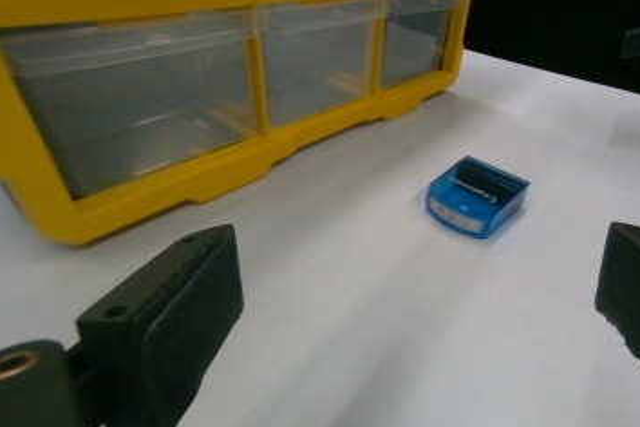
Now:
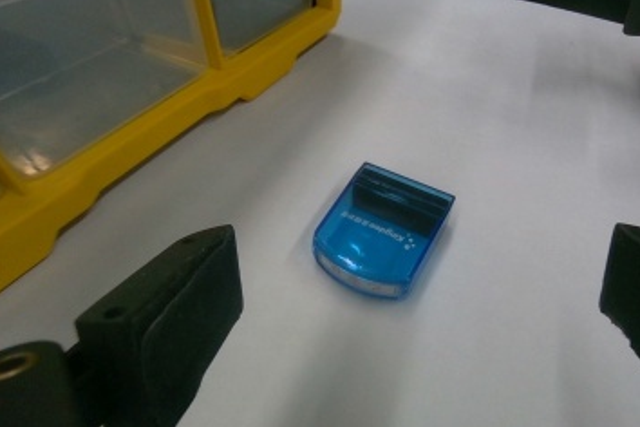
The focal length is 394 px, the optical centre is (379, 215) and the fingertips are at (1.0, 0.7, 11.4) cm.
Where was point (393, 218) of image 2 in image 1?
[484, 186]
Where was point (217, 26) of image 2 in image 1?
[380, 68]
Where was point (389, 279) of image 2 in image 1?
[477, 216]
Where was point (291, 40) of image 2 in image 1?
[422, 87]
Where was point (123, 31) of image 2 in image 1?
[318, 69]
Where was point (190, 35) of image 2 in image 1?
[360, 72]
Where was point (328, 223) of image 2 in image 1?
[439, 181]
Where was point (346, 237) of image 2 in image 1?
[450, 190]
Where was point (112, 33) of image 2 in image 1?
[311, 69]
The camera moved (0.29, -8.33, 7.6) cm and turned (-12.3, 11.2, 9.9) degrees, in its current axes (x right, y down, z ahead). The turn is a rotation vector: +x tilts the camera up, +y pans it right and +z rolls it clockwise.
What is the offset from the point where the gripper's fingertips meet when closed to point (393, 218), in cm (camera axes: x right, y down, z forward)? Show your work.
Match in image 1: (484, 186)
Lens distortion: small
Without the rotation = (484, 186) rotated by (12.3, -11.2, -9.9) degrees = (394, 89)
Disparity in y = 89 - 218 = -129 px
Pixels from centre = 89 - 215 = -126 px
Depth = (focal length * move down - pixels from centre * move ahead) / disparity = (394 * (-8.33) - (-126) * 7.6) / (-129) = (-3282.02 - (-957.6)) / (-129) = -2324.42 / (-129) = 18.0 cm
Right of the camera = (x - centre x) * depth / focal length = (393 - 379) * 18.0 / 394 = 0.6 cm
Down from the camera = (y - centre y) * depth / focal length = (218 - 215) * 18.0 / 394 = 0.1 cm
Offset = (right, down, depth) - fingertips = (0.6, 0.1, 18.0) - (1.0, 0.7, 11.4) = (-0.4, -0.6, 6.6) cm
Is that point where the fingertips would close? no
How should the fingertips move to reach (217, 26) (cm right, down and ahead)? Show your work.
Match in image 1: (380, 68)
Lens distortion: small
Without the rotation = (380, 68) rotated by (12.3, -11.2, -9.9) degrees = (260, -35)
Disparity in y = -35 - 26 = -61 px
Pixels from centre = -35 - 215 = -250 px
Depth = (focal length * move down - pixels from centre * move ahead) / disparity = (394 * (-8.33) - (-250) * 7.6) / (-61) = (-3282.02 - (-1900)) / (-61) = -1382.02 / (-61) = 22.7 cm
Right of the camera: about -9.4 cm
Down from the camera: about -11.0 cm
Offset = (right, down, depth) - fingertips = (-9.4, -11.0, 22.7) - (1.0, 0.7, 11.4) = (-10.4, -11.7, 11.3) cm
Is that point where the fingertips would close? no
